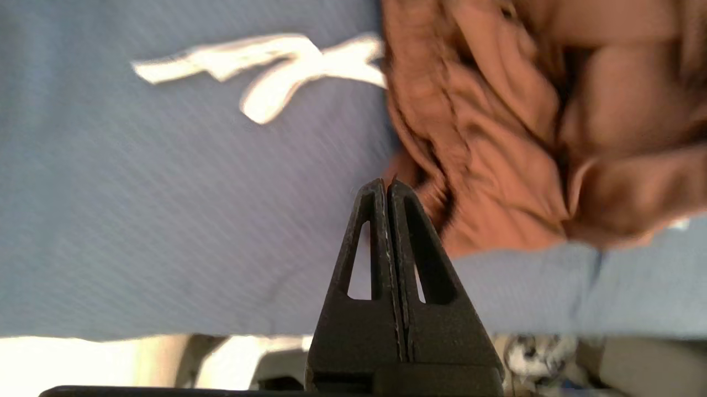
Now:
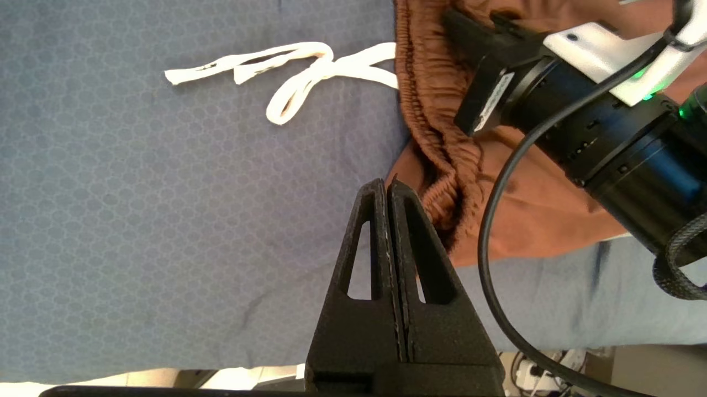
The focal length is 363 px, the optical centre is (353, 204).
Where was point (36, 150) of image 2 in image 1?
[97, 133]
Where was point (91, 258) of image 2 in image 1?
[140, 233]
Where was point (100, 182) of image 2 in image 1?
[152, 164]
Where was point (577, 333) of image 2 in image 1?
[575, 320]
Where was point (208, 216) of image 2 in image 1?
[245, 199]
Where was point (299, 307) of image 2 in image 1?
[321, 285]
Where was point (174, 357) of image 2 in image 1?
[207, 323]
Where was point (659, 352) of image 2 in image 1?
[650, 342]
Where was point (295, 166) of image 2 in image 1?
[326, 155]
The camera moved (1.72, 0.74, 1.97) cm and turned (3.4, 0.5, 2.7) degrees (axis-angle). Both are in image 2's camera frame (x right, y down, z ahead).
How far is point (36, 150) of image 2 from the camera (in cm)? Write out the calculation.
In image 1: (97, 133)
Lens distortion: small
Corrected for the turn = (97, 133) rotated by (-3.4, -0.5, -2.7) degrees = (92, 167)
Shift in x = 92 - 36 = 56 px
Pixels from centre = 92 - 353 = -261 px
Depth = (focal length × move right - pixels from centre × move ahead) / shift = (363 × 1.72 - (-261) × 1.97) / 56 = (624.36 - (-514.17)) / 56 = 1138.53 / 56 = 20.3 cm
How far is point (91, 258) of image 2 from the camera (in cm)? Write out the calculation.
In image 1: (140, 233)
Lens distortion: small
Corrected for the turn = (140, 233) rotated by (-3.4, -0.5, -2.7) degrees = (136, 265)
Shift in x = 136 - 91 = 45 px
Pixels from centre = 136 - 353 = -217 px
Depth = (focal length × move right - pixels from centre × move ahead) / shift = (363 × 1.72 - (-217) × 1.97) / 45 = (624.36 - (-427.49)) / 45 = 1051.85 / 45 = 23.4 cm
